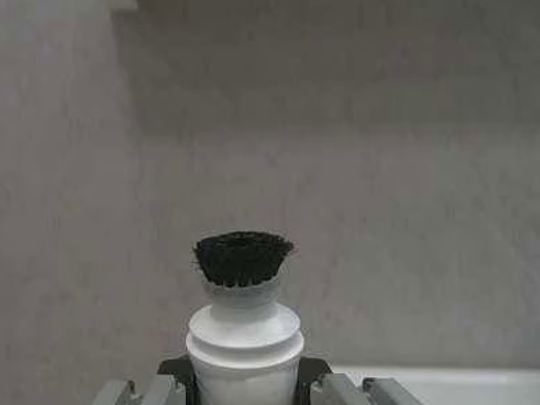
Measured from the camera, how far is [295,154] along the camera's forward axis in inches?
21.64

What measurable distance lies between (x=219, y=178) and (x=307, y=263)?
0.411ft

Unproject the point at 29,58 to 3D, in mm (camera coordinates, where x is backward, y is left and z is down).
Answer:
(-546, 248, -149)

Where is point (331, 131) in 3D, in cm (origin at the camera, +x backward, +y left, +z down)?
(-54.9, -5.9, -6.9)

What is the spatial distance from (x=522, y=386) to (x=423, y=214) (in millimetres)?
192

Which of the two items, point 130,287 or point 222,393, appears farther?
point 130,287

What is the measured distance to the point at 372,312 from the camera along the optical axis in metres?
0.559

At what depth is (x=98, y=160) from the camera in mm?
551

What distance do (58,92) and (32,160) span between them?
76 mm

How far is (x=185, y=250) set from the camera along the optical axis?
557 mm

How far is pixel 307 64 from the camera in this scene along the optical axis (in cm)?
54.5

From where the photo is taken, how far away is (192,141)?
0.549 metres

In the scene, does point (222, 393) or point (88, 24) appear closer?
point (222, 393)

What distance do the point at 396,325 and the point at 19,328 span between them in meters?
0.405

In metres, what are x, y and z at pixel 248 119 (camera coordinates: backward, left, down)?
(-0.548, 0.022, -0.082)

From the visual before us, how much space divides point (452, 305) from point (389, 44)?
0.869ft

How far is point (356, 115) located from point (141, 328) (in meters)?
0.312

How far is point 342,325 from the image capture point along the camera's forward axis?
560 mm

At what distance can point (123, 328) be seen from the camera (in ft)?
1.843

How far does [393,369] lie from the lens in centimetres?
54.9

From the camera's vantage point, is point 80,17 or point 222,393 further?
point 80,17
